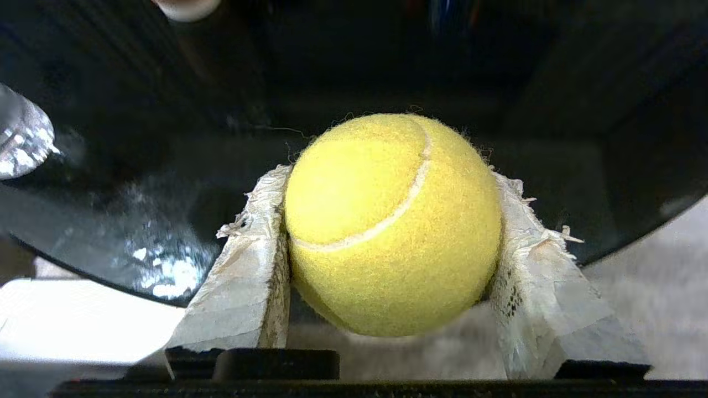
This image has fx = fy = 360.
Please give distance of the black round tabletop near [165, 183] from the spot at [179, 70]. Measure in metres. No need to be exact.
0.10m
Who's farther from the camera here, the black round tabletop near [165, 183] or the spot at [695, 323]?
I'd go with the spot at [695, 323].
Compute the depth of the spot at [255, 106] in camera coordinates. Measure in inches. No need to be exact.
The camera is 11in from the spot at [255, 106].
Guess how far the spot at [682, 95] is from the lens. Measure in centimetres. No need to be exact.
Approximately 26cm.
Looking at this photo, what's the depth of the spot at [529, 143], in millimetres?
Somewhere near 254mm.
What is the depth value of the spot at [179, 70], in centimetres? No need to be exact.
The spot at [179, 70] sits about 29cm away.
